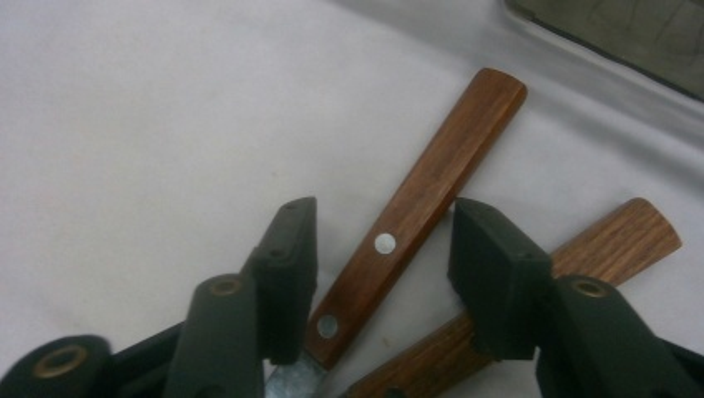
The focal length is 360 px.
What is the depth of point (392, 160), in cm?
11.6
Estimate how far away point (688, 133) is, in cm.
10.8
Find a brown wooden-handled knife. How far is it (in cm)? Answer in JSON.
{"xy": [482, 111], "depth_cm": 10.5}
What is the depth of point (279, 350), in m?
0.071
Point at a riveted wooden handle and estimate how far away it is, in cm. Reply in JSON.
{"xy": [631, 237], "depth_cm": 9.7}
